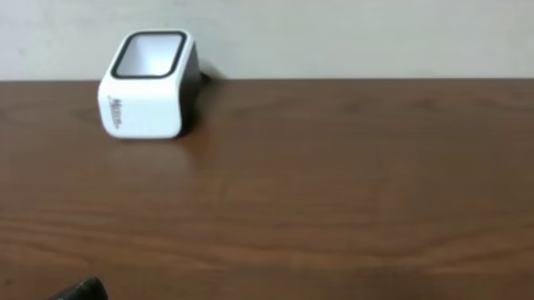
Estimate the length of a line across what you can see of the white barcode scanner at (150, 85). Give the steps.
Real span: about 12.4 cm
Edge pixels: (150, 30), (150, 137)
Span in pixels = 137 - 30 = 107 px
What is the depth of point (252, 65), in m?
0.598
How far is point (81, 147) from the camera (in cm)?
47.1
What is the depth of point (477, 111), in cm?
52.2
